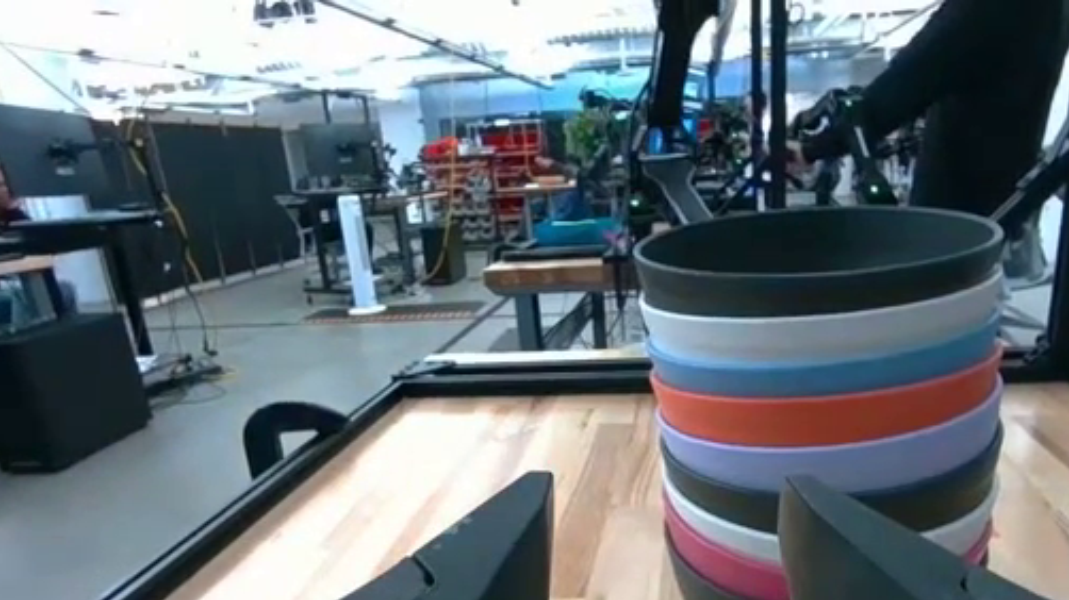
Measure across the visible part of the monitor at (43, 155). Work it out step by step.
Actual size ≈ 42.5 cm
Opposite edges: (43, 111), (43, 194)
Apparent size = 194 - 111 = 83 px
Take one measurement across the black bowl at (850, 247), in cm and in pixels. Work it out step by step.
Actual size ≈ 12.5 cm
Opposite edges: (638, 271), (999, 250)
Apparent size = sqrt((999 - 638)^2 + (271 - 250)^2) = 362 px
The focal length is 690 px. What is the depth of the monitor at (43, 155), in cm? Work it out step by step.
Distance from the camera = focal length * actual size / apparent size = 690 * 42.5 / 83 = 353.3 cm
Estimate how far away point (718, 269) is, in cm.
33.5
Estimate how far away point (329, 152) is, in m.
4.93
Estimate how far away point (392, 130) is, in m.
5.16
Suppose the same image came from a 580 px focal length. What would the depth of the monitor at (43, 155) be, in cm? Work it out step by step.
Distance from the camera = focal length * actual size / apparent size = 580 * 42.5 / 83 = 297.0 cm
